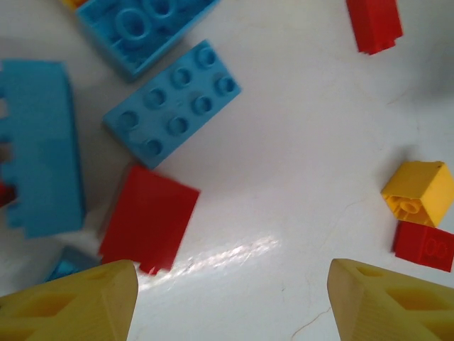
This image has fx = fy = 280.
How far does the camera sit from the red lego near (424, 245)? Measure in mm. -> I'd estimate 217 millimeters.
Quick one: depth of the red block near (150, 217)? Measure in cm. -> Its depth is about 11.8 centimeters.
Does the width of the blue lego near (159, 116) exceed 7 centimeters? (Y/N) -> N.
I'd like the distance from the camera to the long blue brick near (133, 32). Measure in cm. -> Its depth is about 12.2 centimeters.
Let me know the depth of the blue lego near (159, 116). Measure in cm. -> Its depth is about 12.8 centimeters.
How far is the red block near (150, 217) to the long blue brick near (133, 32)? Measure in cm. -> Roughly 8.1 centimeters.
